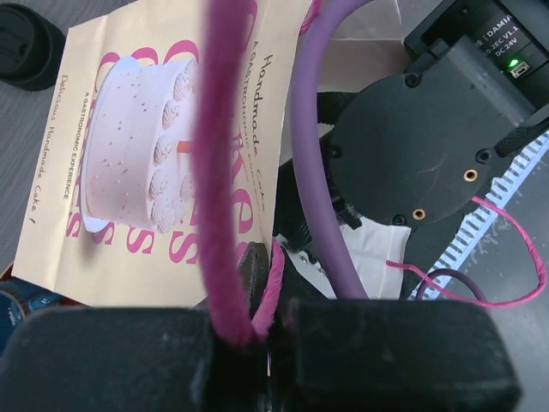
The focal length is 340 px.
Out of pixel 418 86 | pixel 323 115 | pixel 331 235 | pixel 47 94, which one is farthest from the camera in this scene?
pixel 47 94

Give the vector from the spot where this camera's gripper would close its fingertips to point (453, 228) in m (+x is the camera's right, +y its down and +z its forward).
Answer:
(0.213, 0.006, 0.244)

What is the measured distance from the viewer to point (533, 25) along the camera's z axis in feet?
0.490

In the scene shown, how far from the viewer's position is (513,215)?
0.392m

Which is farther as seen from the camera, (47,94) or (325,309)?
(47,94)

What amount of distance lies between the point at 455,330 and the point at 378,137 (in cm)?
10.0

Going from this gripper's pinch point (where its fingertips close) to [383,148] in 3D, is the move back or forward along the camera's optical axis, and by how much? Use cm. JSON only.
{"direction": "back", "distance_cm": 2.5}

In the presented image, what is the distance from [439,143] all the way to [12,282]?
0.452 metres

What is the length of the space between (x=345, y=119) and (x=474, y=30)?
0.096 m

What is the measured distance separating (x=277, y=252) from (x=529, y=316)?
41.8 centimetres

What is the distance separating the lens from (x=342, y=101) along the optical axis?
0.151m

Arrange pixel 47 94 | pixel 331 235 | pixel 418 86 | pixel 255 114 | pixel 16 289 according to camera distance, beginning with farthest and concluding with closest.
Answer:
pixel 47 94 > pixel 16 289 > pixel 255 114 > pixel 418 86 > pixel 331 235

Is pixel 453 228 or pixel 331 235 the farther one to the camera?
pixel 453 228

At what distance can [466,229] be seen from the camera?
0.395m

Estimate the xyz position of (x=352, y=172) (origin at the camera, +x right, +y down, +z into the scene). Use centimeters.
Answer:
(3.0, -1.3, 13.0)

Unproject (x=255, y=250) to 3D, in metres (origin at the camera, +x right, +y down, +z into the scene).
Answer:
(-0.008, 0.017, 0.133)

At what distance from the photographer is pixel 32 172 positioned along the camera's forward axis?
0.418 m

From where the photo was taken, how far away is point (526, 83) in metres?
0.157

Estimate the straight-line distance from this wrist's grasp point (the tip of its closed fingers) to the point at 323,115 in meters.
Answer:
0.068

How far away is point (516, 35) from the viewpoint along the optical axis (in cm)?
15.4

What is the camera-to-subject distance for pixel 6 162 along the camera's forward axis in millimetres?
419

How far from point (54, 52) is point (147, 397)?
478 mm

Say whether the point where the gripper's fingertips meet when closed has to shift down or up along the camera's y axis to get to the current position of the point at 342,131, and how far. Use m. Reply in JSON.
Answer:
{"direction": "up", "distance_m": 0.047}

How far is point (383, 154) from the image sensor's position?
0.408 feet

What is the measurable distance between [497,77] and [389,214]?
5.8 centimetres

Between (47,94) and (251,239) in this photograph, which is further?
(47,94)

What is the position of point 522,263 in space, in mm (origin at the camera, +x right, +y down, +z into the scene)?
(292, 65, 393)
